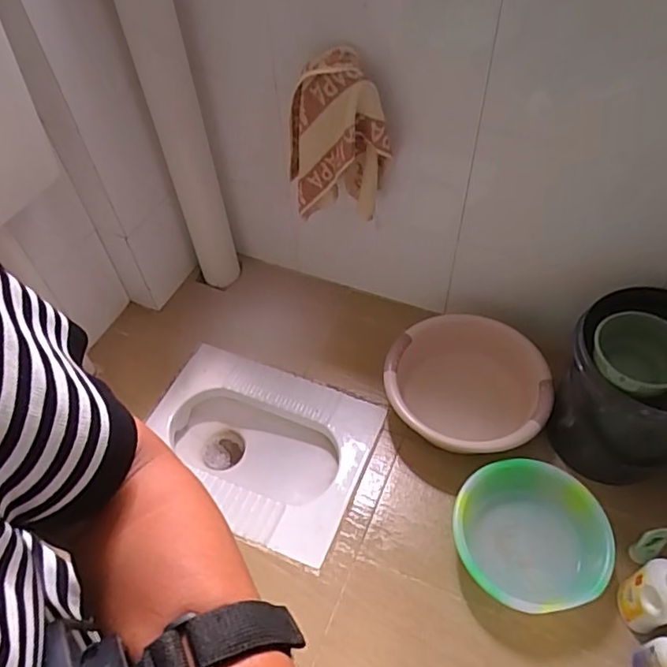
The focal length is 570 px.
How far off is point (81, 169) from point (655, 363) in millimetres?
1164

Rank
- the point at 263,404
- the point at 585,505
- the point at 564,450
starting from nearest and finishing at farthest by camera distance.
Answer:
the point at 585,505 < the point at 564,450 < the point at 263,404

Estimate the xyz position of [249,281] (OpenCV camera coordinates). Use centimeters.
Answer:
(-23.9, -14.9, 162.2)

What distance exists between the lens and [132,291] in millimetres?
1506

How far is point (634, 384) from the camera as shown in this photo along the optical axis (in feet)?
3.14

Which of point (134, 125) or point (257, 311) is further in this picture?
point (257, 311)

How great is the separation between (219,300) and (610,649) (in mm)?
1199

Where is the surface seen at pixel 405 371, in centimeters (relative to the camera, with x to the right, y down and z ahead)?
(17.4, 9.2, 137.5)

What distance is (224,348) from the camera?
1516 mm

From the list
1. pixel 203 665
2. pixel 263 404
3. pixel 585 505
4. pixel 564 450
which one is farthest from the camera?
pixel 263 404

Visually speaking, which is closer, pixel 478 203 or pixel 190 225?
pixel 478 203

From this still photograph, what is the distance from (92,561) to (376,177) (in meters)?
1.02

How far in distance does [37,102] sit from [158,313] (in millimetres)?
668

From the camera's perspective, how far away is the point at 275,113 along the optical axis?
3.660ft

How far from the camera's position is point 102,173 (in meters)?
1.21

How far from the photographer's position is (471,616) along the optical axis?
112.0 centimetres

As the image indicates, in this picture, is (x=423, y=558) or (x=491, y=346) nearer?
(x=423, y=558)

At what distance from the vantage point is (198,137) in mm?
1301

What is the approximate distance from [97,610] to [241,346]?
1295mm

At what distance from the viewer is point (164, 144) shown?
1.27m

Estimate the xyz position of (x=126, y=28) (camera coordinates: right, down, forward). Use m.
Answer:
(-0.384, -0.566, 1.057)

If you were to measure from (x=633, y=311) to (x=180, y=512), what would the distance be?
3.193 ft

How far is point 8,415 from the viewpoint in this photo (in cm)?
20.9
